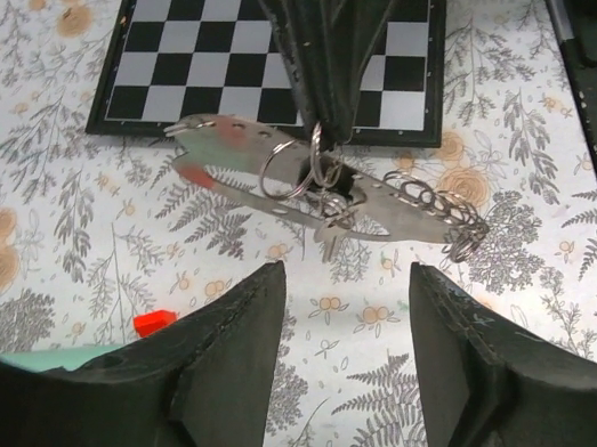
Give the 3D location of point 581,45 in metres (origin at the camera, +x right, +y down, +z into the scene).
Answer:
(0.249, -0.158, 0.404)

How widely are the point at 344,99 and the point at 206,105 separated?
1.025ft

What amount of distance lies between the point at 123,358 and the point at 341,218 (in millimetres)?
118

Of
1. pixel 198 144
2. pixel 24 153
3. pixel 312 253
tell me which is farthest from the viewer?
pixel 24 153

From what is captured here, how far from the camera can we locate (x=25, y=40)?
53.8 cm

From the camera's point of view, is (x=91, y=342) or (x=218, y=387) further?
(x=91, y=342)

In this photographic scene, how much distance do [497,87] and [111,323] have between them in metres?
0.39

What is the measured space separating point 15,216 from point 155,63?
19.0 cm

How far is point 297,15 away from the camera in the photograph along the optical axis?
14.5cm

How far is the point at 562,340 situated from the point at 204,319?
334 mm

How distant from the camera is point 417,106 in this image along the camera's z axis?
0.40m

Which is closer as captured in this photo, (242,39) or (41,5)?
(242,39)

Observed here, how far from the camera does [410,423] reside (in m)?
0.35

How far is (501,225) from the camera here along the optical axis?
0.38 m

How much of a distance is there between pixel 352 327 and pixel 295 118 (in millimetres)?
183

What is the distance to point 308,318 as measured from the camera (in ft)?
1.28

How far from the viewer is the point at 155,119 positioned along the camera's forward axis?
0.45 meters

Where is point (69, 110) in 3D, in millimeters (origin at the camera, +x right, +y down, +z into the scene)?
(-222, -111, 499)

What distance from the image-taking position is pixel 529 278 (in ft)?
1.20

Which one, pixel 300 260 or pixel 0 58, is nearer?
pixel 300 260

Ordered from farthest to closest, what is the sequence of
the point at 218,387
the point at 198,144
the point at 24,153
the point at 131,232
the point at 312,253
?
the point at 24,153
the point at 131,232
the point at 312,253
the point at 198,144
the point at 218,387

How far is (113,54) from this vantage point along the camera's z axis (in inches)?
19.00

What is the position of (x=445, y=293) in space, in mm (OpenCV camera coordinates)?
(35, 16, 112)
